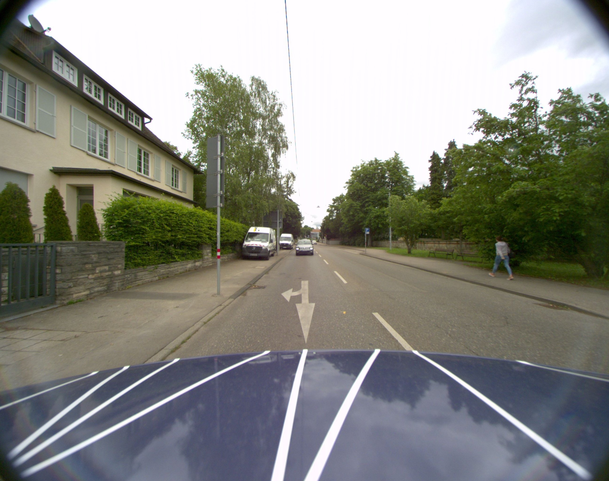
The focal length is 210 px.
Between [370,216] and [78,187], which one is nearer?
[78,187]

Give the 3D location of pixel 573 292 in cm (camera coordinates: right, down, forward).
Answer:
(939, 173, 751)

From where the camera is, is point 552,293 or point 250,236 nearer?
point 552,293

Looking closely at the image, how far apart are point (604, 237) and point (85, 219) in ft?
57.8

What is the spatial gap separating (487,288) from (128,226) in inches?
499

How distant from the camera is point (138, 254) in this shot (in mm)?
6984

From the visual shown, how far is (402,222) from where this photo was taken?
2116 centimetres

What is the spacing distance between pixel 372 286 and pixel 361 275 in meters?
2.41

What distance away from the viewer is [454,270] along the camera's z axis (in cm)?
1267

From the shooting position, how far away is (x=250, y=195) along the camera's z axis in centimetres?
1694

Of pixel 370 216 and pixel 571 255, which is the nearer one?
pixel 571 255

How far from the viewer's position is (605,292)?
716cm

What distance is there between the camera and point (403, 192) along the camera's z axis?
3766 centimetres

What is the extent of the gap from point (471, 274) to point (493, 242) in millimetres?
1895

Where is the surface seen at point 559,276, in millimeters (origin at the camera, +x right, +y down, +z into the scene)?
(12165, 1610, 10268)

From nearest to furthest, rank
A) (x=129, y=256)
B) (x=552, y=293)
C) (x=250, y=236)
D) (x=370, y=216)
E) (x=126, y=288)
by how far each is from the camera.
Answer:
1. (x=126, y=288)
2. (x=129, y=256)
3. (x=552, y=293)
4. (x=250, y=236)
5. (x=370, y=216)

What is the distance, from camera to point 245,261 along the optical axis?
15.6 m

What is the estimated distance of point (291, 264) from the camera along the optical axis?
1461cm

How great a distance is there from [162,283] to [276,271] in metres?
5.31

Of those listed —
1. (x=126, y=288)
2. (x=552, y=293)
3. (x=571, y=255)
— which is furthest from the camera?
(x=571, y=255)

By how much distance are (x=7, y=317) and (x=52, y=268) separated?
3.49 ft

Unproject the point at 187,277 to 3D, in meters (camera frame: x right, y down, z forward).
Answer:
(-4.95, 1.45, 8.93)

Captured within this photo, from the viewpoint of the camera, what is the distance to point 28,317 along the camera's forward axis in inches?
165
